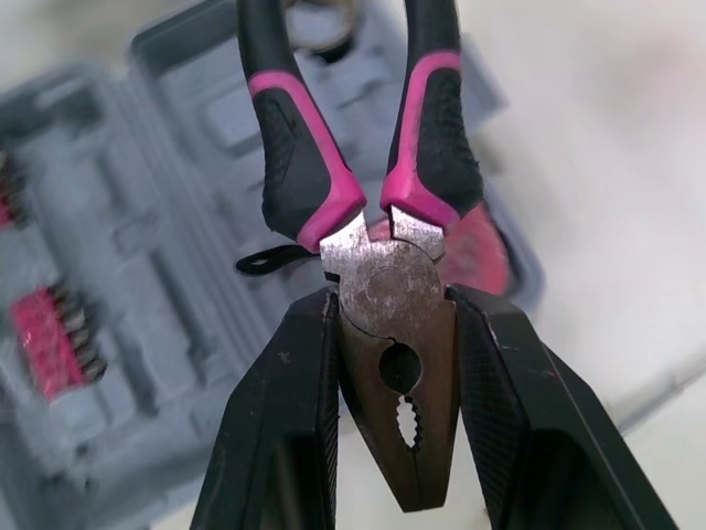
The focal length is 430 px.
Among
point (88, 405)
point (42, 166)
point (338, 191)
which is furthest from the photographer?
point (42, 166)

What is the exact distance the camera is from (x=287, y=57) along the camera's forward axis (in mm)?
92

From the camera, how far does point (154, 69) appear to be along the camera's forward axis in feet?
0.684

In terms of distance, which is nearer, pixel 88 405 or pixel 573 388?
pixel 573 388

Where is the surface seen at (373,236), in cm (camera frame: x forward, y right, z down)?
(9.0, 0.4, -0.6)

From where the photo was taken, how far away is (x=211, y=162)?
0.201m

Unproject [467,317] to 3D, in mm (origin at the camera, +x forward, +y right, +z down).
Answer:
(81, 21, 10)

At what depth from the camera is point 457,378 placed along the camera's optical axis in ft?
0.283

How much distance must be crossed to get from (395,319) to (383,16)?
7.32 inches

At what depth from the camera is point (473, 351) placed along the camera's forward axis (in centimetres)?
7.6

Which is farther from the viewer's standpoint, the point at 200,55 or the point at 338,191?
the point at 200,55

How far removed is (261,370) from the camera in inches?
2.60

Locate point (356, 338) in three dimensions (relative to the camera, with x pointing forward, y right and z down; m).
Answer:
(0.086, 0.000, 0.014)

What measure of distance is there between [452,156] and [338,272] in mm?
34

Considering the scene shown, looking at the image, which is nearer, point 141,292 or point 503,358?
point 503,358

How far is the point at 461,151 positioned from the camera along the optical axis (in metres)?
0.091

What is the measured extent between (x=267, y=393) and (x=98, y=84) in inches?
7.88

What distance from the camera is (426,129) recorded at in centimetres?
8.9

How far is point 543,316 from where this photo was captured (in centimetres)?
19.5

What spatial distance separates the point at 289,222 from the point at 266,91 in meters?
0.028

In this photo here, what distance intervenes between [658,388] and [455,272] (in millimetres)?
110

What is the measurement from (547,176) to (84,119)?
219 millimetres

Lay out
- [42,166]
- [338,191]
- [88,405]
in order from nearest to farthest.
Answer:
[338,191] → [88,405] → [42,166]
